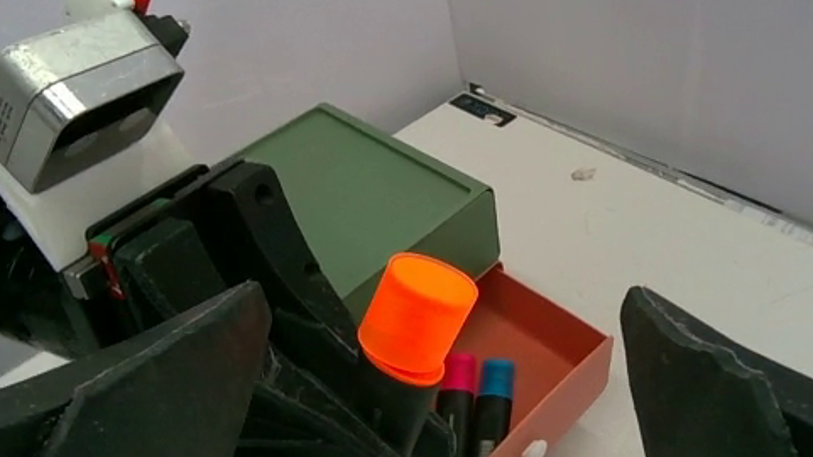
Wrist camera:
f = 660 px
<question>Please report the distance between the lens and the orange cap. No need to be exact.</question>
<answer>approximately 18 centimeters</answer>
